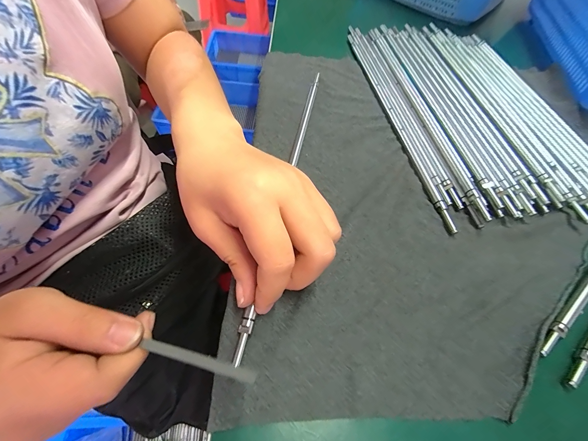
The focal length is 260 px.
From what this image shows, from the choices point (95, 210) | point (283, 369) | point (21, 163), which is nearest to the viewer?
point (283, 369)

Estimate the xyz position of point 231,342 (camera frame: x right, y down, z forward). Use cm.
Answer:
(-3.5, 6.8, 14.5)

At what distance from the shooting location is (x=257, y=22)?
3.928ft

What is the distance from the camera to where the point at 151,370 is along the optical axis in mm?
292

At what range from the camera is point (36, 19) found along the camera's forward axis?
0.503 ft

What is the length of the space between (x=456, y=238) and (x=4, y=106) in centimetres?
30.4

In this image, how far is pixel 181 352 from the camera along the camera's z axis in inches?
5.22

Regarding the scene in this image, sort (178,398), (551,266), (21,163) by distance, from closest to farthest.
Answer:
(21,163) → (551,266) → (178,398)

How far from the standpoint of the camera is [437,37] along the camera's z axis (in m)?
0.342

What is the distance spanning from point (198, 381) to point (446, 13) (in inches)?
22.69

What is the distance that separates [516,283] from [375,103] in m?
0.199

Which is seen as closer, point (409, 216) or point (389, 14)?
point (409, 216)

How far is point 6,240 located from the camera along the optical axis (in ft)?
0.570

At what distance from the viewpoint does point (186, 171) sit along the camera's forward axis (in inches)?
5.82

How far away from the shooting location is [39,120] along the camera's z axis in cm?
16.8

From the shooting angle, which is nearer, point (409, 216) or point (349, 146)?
point (409, 216)

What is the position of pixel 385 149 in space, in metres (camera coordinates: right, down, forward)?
(0.083, -0.065, 0.237)

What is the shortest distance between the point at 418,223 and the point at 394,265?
0.043 metres

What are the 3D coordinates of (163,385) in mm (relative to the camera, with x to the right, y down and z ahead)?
(-144, 181, 288)

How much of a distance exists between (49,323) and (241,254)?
9.6 centimetres

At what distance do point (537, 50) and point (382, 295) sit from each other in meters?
0.468

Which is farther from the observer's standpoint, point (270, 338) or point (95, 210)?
point (95, 210)

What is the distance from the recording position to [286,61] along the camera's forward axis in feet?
0.959
